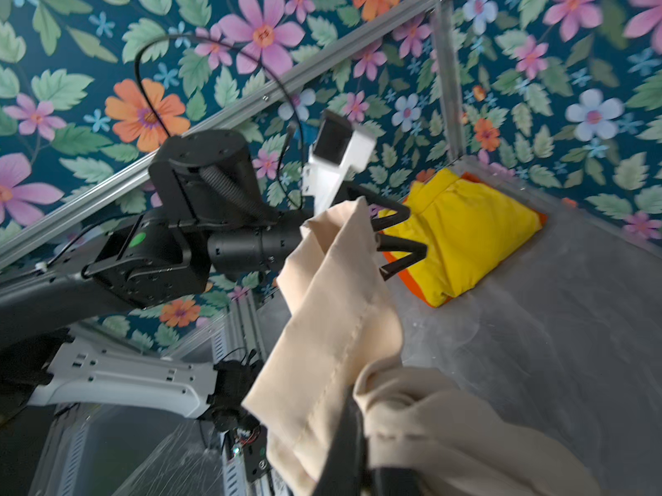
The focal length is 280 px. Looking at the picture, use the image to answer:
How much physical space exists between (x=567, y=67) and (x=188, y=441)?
975mm

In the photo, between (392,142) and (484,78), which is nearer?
(484,78)

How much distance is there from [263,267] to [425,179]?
0.73m

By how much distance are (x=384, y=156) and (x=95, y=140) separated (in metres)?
0.61

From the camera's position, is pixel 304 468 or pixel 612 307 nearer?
pixel 304 468

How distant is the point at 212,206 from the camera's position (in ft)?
0.77

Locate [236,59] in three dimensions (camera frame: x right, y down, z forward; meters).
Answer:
(-0.173, -0.332, 0.535)

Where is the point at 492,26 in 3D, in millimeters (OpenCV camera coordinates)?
(324, -418, 510)

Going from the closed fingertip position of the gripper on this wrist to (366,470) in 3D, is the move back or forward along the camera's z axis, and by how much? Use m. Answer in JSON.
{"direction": "back", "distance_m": 0.033}

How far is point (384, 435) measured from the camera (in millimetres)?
71

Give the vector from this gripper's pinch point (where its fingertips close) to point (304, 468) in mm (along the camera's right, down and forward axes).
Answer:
(-20, 29, 12)

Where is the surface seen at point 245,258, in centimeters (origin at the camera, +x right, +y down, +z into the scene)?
(-7.6, 0.9, 27.0)

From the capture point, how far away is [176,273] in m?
0.25

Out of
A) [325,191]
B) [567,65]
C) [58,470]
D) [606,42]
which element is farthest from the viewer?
[58,470]

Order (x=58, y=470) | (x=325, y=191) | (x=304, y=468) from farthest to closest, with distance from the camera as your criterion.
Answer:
(x=58, y=470)
(x=325, y=191)
(x=304, y=468)

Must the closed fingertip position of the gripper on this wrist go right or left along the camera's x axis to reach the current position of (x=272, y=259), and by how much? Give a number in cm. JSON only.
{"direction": "left", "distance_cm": 6.3}

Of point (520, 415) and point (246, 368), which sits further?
point (246, 368)

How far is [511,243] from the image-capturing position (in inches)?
20.02

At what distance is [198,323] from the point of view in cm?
81.8

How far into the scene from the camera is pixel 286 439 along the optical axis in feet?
0.35

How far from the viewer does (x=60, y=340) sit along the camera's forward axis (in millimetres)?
384

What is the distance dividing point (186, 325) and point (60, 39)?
0.59 m

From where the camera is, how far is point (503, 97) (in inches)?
22.79

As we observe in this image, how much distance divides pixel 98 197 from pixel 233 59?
0.34 metres

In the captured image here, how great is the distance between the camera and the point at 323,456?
99 millimetres

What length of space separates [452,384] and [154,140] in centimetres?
64.3

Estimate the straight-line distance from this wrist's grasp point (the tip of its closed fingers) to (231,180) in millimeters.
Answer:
184
